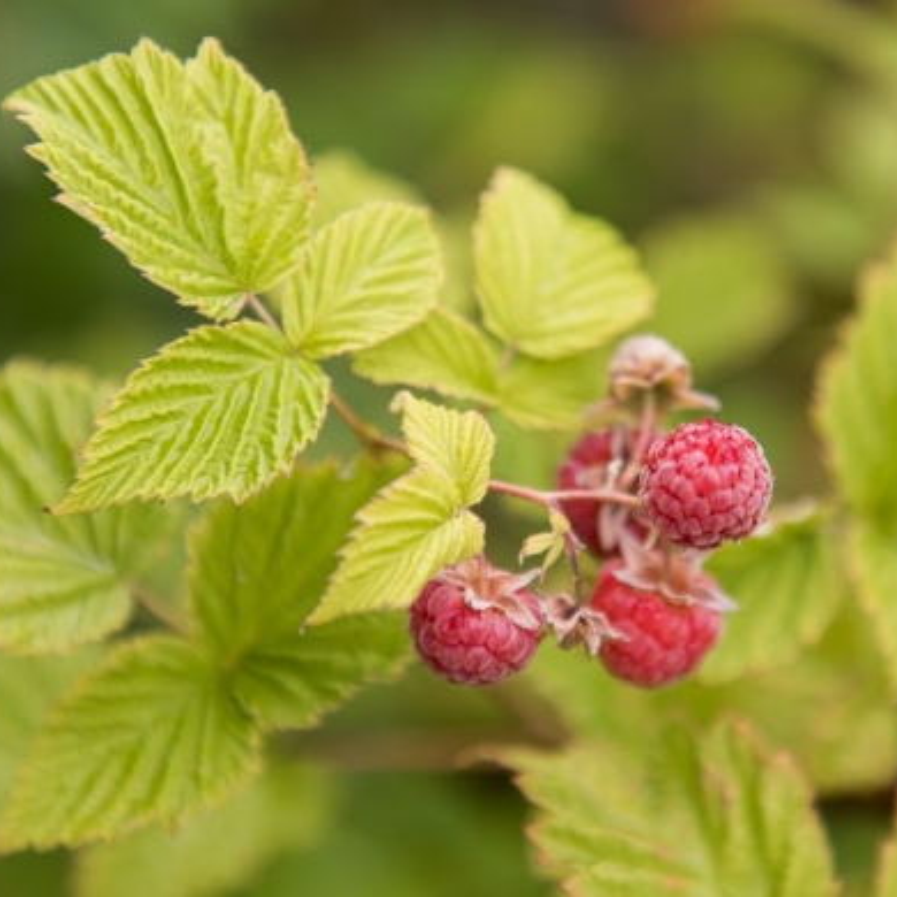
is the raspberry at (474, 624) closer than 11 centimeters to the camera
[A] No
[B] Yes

[A] No

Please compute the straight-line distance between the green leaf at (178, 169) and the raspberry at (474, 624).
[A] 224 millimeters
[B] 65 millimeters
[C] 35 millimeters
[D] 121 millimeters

[B] 65 millimeters

